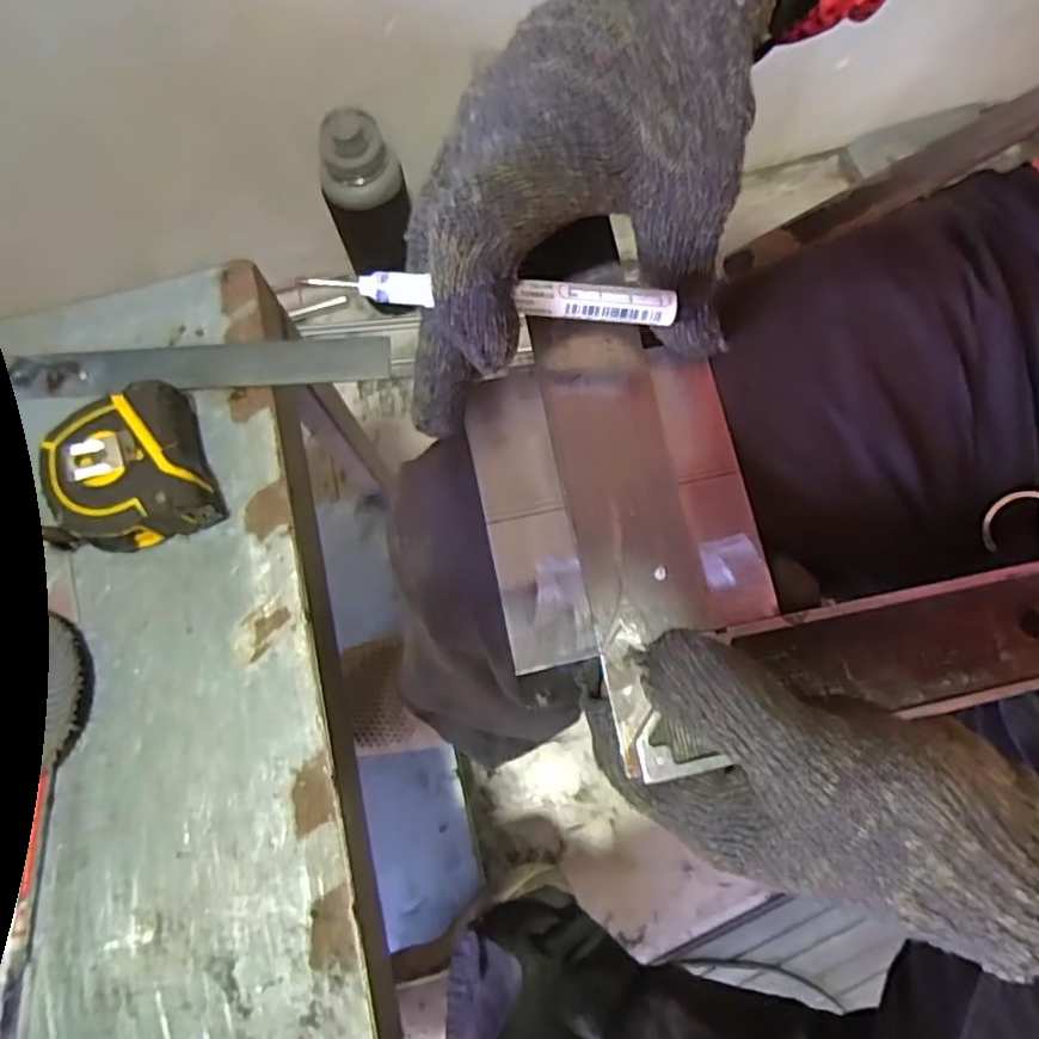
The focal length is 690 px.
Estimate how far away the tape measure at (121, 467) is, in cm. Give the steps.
Edge pixels: (42, 531), (215, 476)
Actual size across the view ≈ 8.8 cm
Apparent size = √((215 − 42)² + (531 − 476)²) = 182 px
Depth = focal length × actual size / apparent size = 690 × 8.8 / 182 = 33.4 cm
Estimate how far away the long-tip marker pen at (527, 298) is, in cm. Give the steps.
Edge pixels: (301, 279), (678, 310)
Actual size across the view ≈ 12.5 cm
Apparent size = √((678 − 301)² + (310 − 279)²) = 378 px
Depth = focal length × actual size / apparent size = 690 × 12.5 / 378 = 22.8 cm
